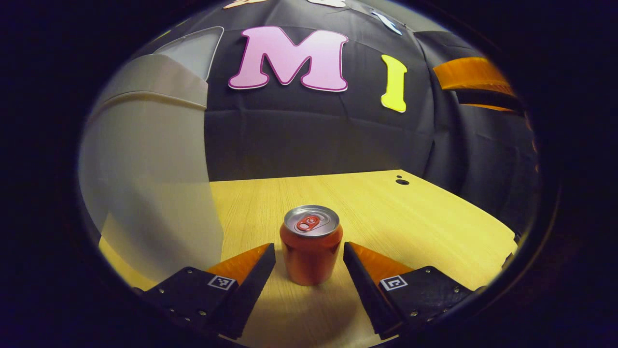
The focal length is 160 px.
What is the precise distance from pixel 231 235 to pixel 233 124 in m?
0.341

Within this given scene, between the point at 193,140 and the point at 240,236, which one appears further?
the point at 240,236

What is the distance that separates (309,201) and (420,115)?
66.5cm

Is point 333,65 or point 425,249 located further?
point 333,65

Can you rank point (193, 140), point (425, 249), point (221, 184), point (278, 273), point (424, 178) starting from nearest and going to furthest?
1. point (193, 140)
2. point (278, 273)
3. point (425, 249)
4. point (221, 184)
5. point (424, 178)

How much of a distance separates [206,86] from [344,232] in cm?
37.3

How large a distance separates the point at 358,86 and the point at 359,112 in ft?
0.351

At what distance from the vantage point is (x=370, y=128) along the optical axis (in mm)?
503

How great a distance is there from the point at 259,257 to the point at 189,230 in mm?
90

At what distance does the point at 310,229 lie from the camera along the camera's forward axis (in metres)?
0.133

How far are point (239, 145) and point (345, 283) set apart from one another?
0.465 meters

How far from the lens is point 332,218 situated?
0.146m

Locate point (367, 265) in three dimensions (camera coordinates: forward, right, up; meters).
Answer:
(0.094, 0.044, -0.076)

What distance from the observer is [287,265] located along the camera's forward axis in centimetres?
15.3

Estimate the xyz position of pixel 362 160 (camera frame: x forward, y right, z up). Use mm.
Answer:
(562, 201, 77)

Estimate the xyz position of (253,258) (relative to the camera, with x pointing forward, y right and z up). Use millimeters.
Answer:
(108, -47, -77)

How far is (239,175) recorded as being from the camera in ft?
1.561

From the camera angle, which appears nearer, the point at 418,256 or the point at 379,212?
the point at 418,256

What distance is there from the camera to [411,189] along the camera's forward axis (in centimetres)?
46.1

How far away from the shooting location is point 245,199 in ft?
1.270

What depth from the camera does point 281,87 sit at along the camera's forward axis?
37.1cm

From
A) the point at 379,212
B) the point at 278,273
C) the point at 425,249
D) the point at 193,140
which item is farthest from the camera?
the point at 379,212

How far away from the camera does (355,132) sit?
0.499 metres
